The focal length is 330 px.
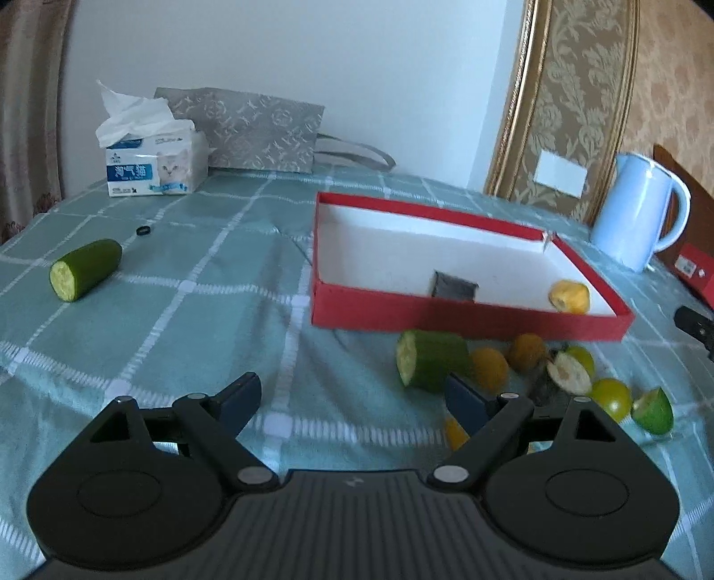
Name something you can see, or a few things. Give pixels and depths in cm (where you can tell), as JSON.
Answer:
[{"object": "cut green fruit", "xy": [653, 412]}, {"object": "cut cucumber", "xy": [433, 364], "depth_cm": 16.8}, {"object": "tissue pack", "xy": [152, 165], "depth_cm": 34.2}, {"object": "grey bag", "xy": [263, 134], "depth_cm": 46.9}, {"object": "dark banana chunk", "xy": [570, 373], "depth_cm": 16.7}, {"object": "red box", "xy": [446, 309], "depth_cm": 21.1}]

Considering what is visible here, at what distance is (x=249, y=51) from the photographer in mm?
613

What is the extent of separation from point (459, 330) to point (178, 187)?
0.37m

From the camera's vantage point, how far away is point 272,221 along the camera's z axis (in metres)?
0.34

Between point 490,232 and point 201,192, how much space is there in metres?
0.38

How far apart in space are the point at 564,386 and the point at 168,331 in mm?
239

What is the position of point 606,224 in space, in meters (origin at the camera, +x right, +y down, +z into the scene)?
(0.522, -0.152, 0.537)

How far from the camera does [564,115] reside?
635mm

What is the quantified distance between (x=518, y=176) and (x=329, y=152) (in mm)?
473

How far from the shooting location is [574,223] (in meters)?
0.68

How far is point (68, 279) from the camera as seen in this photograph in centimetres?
17.3

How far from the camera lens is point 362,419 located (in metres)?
0.16

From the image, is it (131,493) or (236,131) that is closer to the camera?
(131,493)

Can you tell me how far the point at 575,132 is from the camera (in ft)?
2.16

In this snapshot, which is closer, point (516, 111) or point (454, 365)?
point (454, 365)

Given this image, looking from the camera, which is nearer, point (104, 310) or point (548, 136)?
point (104, 310)

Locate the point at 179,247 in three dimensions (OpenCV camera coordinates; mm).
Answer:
(-158, -45, 269)

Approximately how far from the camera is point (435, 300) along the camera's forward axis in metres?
0.20
